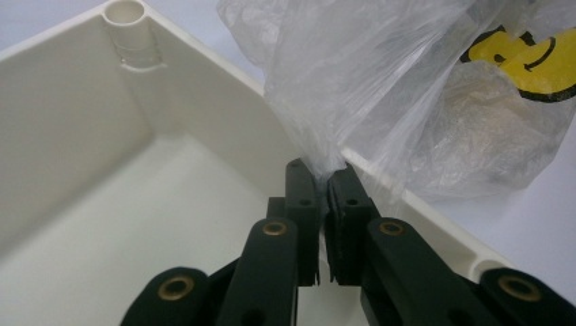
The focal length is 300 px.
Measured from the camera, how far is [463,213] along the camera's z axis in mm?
185

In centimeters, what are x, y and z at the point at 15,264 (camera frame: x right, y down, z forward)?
(-13.5, 5.1, 14.5)

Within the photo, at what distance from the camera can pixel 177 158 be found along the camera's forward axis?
0.181 m

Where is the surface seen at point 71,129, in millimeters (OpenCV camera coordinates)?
(-104, -16, 140)

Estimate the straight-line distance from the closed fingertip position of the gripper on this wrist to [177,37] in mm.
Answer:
82

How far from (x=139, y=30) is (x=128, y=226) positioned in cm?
10.0

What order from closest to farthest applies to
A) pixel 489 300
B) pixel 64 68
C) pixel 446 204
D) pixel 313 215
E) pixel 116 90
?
1. pixel 489 300
2. pixel 313 215
3. pixel 64 68
4. pixel 116 90
5. pixel 446 204

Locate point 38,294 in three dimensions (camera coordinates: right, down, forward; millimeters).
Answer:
(-119, 63, 140)

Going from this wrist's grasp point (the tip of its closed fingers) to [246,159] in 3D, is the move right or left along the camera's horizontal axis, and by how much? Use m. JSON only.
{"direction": "left", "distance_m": 0.032}

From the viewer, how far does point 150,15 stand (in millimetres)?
125

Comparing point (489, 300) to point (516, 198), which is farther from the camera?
point (516, 198)

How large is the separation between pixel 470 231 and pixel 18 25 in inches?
13.61

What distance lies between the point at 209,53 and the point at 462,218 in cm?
17.5

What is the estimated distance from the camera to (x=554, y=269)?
0.175 m

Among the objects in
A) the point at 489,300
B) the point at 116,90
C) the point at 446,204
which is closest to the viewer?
the point at 489,300

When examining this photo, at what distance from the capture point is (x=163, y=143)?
0.603 ft

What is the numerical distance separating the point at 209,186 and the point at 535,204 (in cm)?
21.3

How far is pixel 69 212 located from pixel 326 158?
14.9 centimetres

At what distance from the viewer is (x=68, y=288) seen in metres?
0.142

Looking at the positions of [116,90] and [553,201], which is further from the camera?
[553,201]

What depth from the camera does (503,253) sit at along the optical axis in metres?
0.176

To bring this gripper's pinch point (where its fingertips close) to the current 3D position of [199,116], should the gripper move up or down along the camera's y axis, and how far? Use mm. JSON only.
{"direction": "up", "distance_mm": 32}

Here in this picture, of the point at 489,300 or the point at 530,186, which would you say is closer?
the point at 489,300

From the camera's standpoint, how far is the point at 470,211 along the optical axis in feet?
0.613

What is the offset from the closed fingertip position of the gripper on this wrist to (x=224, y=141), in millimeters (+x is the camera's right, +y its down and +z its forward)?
(-44, -18, 46)

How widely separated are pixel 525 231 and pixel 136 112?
0.247 meters

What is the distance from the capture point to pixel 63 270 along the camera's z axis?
0.478 ft
